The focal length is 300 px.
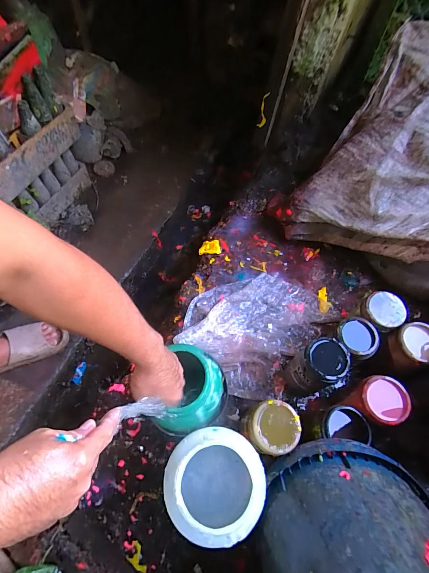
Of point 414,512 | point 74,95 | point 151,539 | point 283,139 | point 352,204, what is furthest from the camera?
point 74,95

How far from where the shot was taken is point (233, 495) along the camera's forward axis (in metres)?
0.624

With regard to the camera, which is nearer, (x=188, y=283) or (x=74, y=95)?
(x=188, y=283)

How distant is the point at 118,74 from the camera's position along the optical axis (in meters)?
1.390

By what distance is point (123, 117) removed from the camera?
150.0 centimetres

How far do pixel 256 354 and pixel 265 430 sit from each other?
0.753 feet

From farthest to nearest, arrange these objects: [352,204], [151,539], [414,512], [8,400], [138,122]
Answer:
[138,122] > [8,400] > [352,204] > [151,539] > [414,512]

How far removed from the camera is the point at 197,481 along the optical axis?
2.048 ft

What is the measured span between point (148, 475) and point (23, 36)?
1.214 m

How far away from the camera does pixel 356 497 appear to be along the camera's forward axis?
1.398ft

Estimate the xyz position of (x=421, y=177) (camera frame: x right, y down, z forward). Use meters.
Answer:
(0.513, -0.269, 0.740)

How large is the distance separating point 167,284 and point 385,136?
898 millimetres

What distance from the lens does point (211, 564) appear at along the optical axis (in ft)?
1.908

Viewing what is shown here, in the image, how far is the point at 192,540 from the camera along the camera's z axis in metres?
0.440

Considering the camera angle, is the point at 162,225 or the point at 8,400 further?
the point at 162,225

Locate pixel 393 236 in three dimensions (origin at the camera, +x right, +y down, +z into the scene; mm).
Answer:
(444, -124, 741)

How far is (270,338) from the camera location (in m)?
0.798

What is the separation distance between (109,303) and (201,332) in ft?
1.500

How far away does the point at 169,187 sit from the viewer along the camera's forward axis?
139.0 cm

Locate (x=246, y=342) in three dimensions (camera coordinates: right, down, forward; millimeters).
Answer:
(81, 145, 769)

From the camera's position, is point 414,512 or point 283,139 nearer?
point 414,512

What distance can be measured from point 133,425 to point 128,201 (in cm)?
99.3

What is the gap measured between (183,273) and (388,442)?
910 millimetres
